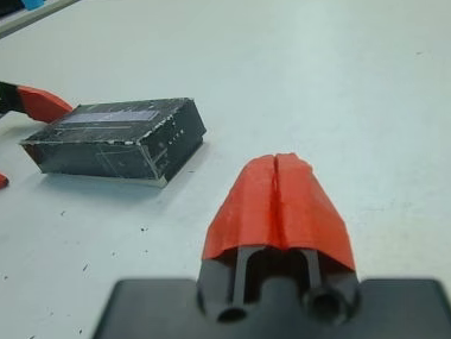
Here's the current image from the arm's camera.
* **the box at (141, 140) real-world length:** 4.9 inches
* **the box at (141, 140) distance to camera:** 7.3 inches
